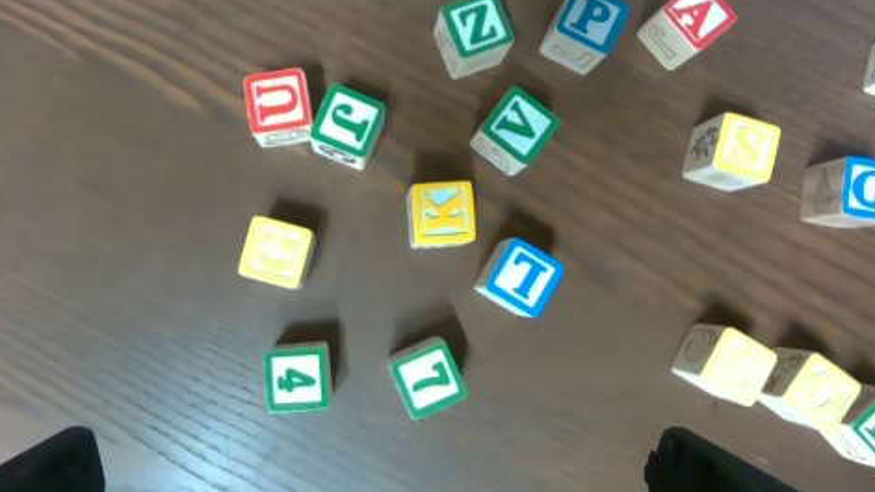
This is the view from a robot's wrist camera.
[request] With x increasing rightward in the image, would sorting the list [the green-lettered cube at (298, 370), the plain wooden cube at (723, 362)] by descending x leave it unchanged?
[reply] no
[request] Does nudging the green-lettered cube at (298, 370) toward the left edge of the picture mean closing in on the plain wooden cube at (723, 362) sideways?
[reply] no
